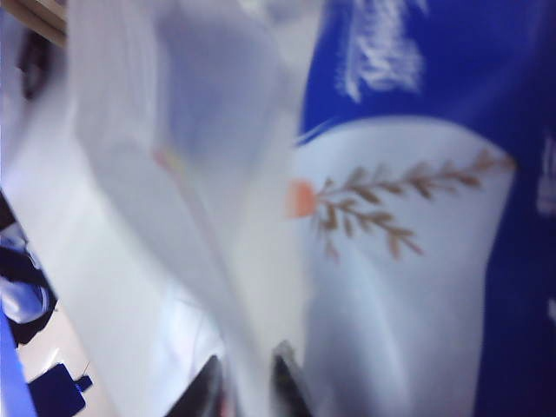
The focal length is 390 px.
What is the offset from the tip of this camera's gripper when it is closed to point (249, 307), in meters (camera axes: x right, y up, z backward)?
(-0.005, -0.005, -0.072)

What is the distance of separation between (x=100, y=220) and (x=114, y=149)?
0.173 ft

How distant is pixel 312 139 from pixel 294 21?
75 mm

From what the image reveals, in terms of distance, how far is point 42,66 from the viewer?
44.9 centimetres

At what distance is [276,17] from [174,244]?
13.3cm

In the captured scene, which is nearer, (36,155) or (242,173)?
(242,173)

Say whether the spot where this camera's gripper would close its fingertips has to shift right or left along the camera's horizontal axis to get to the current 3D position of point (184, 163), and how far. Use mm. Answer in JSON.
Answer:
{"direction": "left", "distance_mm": 47}

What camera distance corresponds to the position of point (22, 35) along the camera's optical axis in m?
0.43

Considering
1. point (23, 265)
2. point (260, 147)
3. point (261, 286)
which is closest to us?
point (261, 286)

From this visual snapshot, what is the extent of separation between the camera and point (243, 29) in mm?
226

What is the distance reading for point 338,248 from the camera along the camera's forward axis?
151 millimetres

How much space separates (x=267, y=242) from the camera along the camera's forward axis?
0.566 ft

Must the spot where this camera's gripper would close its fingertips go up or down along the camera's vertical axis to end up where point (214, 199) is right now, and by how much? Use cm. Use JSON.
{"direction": "up", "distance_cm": 4.1}

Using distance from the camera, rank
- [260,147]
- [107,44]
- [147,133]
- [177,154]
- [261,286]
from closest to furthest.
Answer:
[261,286] → [260,147] → [177,154] → [147,133] → [107,44]

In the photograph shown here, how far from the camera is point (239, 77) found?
21.7 centimetres

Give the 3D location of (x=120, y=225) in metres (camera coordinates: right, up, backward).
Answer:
(-0.104, -0.012, -0.253)

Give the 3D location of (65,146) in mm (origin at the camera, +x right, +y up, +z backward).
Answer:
(-192, 54, -350)

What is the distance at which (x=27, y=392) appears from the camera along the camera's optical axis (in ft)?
1.05

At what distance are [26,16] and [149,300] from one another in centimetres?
29.7

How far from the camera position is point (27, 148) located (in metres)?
0.42

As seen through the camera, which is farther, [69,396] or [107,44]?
[69,396]

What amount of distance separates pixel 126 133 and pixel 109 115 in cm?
3.9

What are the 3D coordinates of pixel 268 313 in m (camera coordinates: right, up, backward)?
(-0.006, -0.044, -0.163)

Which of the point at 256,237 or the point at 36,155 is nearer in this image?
the point at 256,237

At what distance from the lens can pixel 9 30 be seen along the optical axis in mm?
453

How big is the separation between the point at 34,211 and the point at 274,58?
278 mm

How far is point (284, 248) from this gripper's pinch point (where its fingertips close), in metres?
0.07
